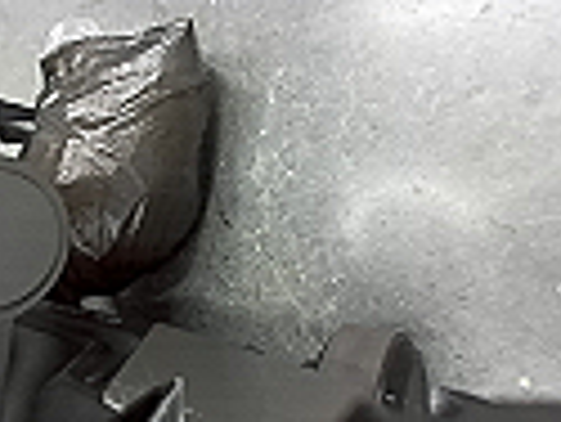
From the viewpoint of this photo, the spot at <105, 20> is 690 millimetres away.
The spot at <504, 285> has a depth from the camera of 382 millimetres.
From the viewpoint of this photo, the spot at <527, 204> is 375 millimetres away.
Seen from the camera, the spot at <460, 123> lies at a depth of 405 millimetres.
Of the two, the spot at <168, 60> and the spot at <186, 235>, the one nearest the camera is the spot at <168, 60>.
